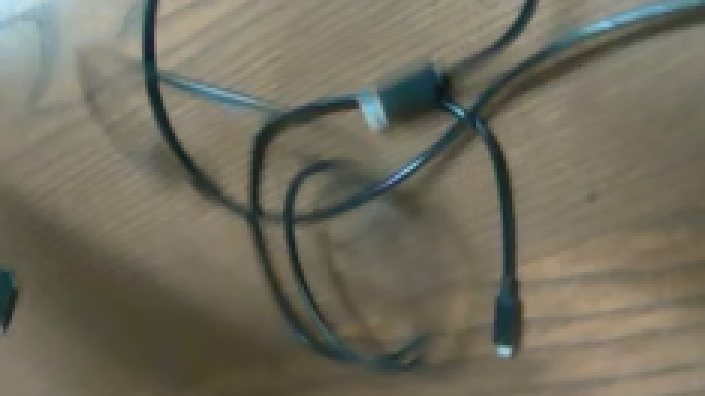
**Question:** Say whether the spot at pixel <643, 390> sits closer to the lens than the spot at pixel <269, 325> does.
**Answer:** yes

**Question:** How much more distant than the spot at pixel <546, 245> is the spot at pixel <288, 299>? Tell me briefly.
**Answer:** 79 mm behind.

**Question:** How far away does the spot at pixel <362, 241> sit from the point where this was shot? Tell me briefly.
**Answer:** 335 mm, roughly.

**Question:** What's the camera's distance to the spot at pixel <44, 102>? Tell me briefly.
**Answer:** 415 mm, roughly.

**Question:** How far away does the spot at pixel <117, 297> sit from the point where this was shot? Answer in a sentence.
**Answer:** The camera is 432 mm from the spot at pixel <117, 297>.

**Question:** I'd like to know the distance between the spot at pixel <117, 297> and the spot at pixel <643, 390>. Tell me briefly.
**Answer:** Looks like 298 mm.

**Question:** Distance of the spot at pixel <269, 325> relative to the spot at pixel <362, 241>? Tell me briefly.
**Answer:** Estimated: 81 mm.

